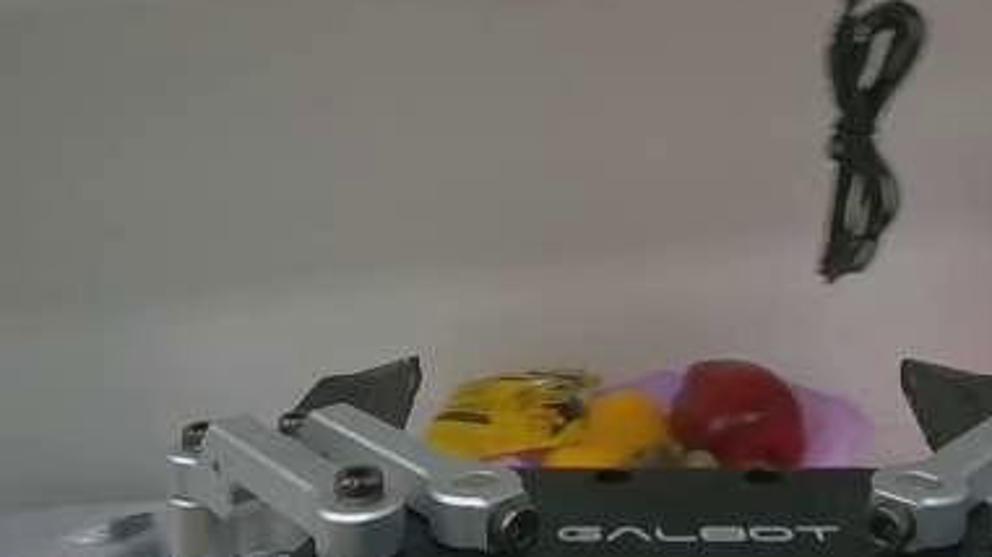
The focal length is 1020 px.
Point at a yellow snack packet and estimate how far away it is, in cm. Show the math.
Location: (511, 412)
Edges: (431, 425), (583, 403)
Size in pixels = sqrt((583 - 431)^2 + (425 - 403)^2) = 154 px
True size: about 8.5 cm
Depth = focal length * true size / size in pixels = 1020 * 8.5 / 154 = 56.3 cm
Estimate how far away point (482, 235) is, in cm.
65.8
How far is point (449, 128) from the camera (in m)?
0.652
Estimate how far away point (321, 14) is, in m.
0.638
